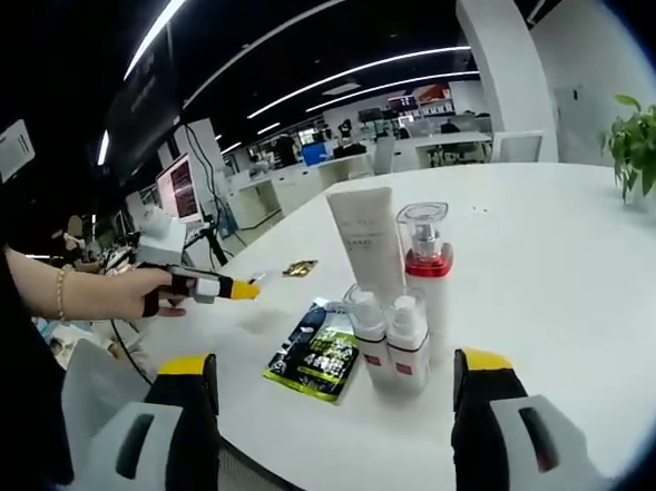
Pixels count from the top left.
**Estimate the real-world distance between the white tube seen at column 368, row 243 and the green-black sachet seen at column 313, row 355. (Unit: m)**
0.173 m

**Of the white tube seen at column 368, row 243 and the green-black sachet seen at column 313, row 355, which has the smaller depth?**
The white tube

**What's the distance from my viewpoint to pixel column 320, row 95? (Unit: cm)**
501.3 cm

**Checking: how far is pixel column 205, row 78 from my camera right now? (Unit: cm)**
269.4 cm

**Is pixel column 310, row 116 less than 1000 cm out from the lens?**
Yep

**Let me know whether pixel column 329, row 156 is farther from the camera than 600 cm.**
Nope

